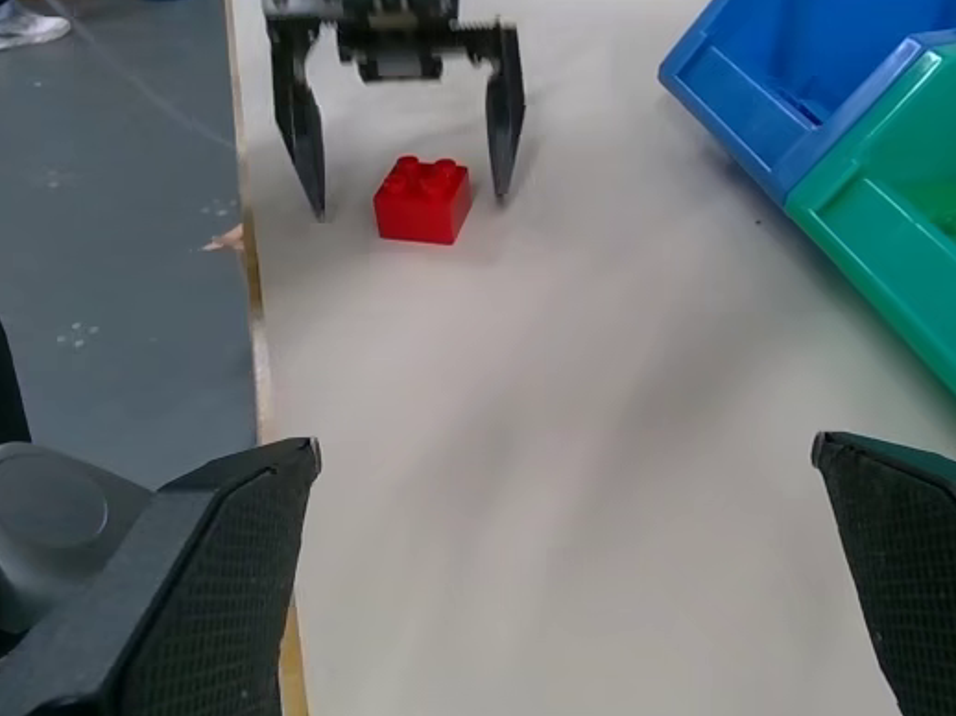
Prompt: If a pointer moved straight across the picture from right to left, would it pass the rounded red block at (x=425, y=198) before the blue block at (x=801, y=39)?
Response: No

Prompt: If I add a logo on one half, which half makes it overlap the blue block at (x=801, y=39), left or right?
Response: Right

